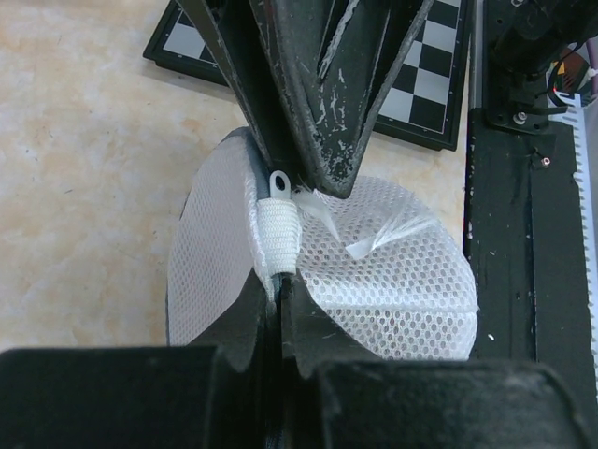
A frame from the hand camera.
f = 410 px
What margin of depth does the surface at <431, 349> have over the surface at <305, 81> in millimeters? Leave out the unit.
59
What's nearer the camera in this picture, the surface at <497, 386> or the surface at <274, 222>?
surface at <497, 386>
What margin of depth does the surface at <388, 206> have over the surface at <279, 203> in millimeters? Leave out the unit.
60
Could you tell me how far apart the surface at <373, 264> and the surface at <431, 349> really are in millimeters? Leave out the unit.
44
How far into the scene is the surface at <373, 264>, counting from the camera in millimeters? Leave out the unit.
173
How much distance lies between the surface at <279, 203> and the surface at <497, 386>, point to point in millimeters? Leave out the unit.
101
